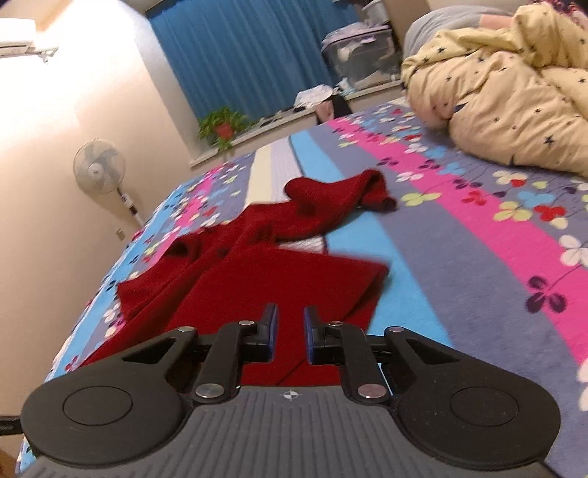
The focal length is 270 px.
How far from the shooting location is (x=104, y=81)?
1.561 metres

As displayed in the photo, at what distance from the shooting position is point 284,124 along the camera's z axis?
6.354 ft

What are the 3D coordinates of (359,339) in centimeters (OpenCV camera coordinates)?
(2.2, 3.1, 8.5)

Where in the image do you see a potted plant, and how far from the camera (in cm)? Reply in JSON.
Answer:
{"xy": [222, 127], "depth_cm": 204.4}

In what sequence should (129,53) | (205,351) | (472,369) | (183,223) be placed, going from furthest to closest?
(129,53) → (183,223) → (205,351) → (472,369)

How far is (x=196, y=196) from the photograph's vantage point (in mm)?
1207

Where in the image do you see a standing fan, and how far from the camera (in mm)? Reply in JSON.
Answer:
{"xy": [99, 169], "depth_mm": 1597}

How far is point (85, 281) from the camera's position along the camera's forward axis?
1.492 m

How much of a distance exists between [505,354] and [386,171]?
0.553 m

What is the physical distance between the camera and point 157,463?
3.2 centimetres

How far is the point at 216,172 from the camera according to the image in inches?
56.38

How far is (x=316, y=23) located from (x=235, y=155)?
5.125ft

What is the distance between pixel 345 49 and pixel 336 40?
0.103 meters

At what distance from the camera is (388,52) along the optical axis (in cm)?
164.9

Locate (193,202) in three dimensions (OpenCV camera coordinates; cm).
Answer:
(-41.9, -18.8, 112.5)

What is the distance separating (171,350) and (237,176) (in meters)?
1.169

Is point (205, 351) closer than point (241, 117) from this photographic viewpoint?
Yes

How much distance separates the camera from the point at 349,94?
5.979 ft

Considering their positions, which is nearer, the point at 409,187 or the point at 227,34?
the point at 409,187

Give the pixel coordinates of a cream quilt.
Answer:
[506, 92]
